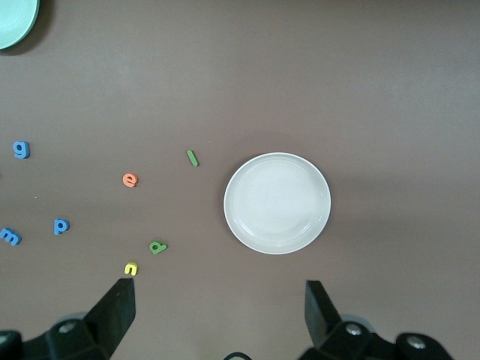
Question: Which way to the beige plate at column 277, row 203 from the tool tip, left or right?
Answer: right

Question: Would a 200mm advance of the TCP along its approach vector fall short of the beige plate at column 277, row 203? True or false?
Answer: true

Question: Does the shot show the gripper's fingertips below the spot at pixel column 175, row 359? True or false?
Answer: false

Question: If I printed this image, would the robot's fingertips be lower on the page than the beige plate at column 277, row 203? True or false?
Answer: true

